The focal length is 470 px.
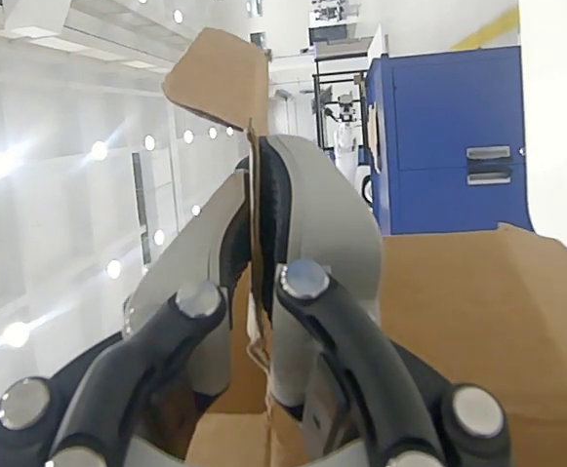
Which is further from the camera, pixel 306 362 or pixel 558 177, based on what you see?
pixel 558 177

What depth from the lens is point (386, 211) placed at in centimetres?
136.9

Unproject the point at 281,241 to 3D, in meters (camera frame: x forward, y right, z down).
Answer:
(0.107, 0.000, 0.002)

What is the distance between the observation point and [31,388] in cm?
7.5

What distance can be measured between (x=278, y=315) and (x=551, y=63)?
24.18 inches

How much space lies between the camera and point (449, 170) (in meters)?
1.269

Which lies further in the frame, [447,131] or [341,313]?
[447,131]

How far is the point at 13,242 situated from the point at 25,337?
0.912 metres

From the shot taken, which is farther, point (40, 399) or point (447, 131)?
point (447, 131)

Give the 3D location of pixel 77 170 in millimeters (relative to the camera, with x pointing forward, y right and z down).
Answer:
(5208, -2352, -719)

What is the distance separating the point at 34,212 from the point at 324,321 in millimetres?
5141

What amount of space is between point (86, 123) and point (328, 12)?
144.93 inches

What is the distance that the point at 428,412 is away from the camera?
0.073m

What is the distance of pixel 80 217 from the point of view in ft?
17.104

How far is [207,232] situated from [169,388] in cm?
3.6

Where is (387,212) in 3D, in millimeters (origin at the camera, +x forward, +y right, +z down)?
(1339, 296, -62)

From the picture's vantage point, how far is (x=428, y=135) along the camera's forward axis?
49.92 inches

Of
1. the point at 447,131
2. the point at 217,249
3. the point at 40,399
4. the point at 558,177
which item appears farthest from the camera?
the point at 447,131

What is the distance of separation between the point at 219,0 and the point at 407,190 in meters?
6.929

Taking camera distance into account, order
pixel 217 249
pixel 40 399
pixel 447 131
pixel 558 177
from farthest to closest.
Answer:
1. pixel 447 131
2. pixel 558 177
3. pixel 217 249
4. pixel 40 399

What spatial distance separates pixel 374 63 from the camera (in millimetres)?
1339

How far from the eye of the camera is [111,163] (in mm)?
5868

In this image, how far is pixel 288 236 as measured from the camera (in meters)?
0.105
